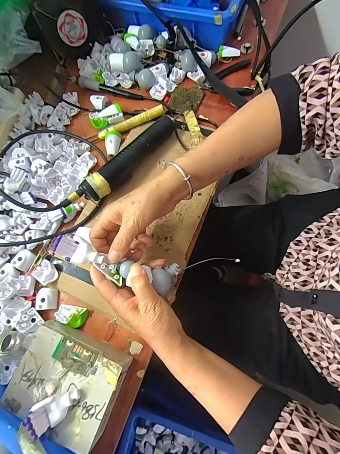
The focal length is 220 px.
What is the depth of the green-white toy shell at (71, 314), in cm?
32.3
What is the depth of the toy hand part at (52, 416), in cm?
23.7
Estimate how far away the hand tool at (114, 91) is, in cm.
46.1
